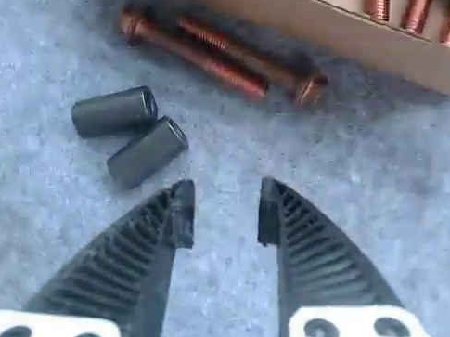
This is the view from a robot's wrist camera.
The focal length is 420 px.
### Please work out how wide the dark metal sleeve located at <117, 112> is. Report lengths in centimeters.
approximately 1.8 centimeters

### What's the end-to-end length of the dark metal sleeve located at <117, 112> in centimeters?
approximately 3.9 centimeters

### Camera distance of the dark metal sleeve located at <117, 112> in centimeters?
approximately 19.2 centimeters

